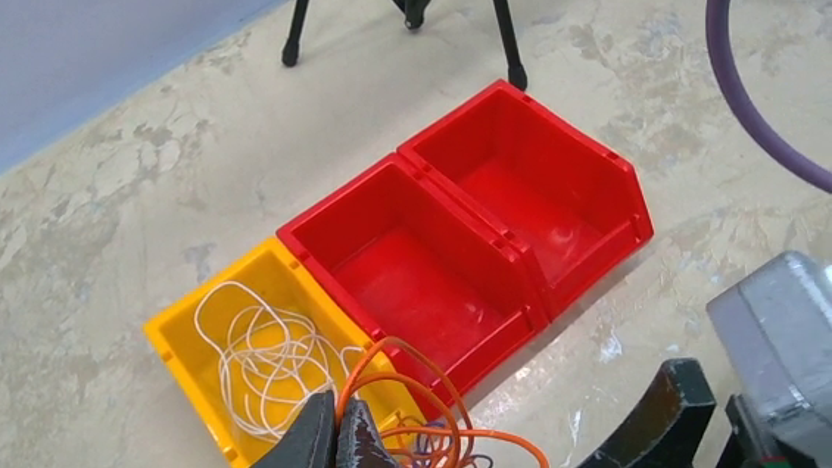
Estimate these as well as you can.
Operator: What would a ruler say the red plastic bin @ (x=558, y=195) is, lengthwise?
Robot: 0.180 metres
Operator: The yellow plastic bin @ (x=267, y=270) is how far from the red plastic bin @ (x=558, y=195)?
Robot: 0.263 metres
